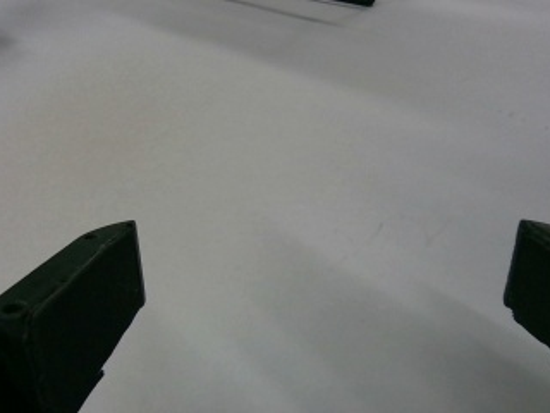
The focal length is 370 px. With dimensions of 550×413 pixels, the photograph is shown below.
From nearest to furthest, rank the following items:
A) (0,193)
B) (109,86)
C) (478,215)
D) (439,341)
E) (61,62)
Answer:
(439,341) → (478,215) → (0,193) → (109,86) → (61,62)

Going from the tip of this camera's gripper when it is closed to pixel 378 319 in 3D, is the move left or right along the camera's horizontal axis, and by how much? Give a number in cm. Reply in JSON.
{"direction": "right", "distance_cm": 2.2}

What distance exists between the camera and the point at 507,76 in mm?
173

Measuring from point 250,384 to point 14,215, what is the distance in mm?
163

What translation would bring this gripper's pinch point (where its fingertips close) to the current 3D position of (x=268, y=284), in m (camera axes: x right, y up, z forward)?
(-0.015, -0.023, 0.029)

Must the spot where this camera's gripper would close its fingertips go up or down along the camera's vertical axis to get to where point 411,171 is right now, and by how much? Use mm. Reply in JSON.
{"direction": "up", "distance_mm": 21}

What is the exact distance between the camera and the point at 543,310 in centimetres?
7.7

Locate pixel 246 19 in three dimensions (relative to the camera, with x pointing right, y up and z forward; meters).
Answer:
(-0.020, 0.135, 0.269)

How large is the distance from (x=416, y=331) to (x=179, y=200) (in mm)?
117

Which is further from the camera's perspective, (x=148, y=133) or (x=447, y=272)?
(x=148, y=133)

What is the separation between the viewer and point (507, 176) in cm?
14.2

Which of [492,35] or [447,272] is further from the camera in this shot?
[492,35]

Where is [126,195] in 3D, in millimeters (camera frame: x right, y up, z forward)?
(-75, 6, 191)

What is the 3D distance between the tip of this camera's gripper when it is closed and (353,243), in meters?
0.036

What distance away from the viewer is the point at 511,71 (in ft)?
0.572

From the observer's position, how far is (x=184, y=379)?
5.04 inches

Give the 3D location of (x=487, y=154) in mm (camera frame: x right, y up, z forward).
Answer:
(88, 22, 151)

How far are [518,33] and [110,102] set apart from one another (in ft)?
0.796

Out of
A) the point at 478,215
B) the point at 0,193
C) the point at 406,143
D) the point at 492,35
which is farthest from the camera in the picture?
the point at 0,193

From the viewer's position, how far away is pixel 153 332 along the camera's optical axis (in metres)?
0.141

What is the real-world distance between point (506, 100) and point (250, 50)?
0.154m

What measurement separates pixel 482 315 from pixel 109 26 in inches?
13.64

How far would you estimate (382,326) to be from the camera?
0.122m

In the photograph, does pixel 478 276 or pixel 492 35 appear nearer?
pixel 478 276

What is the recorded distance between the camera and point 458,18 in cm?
20.9

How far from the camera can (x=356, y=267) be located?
136 mm

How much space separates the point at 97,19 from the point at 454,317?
0.368 m
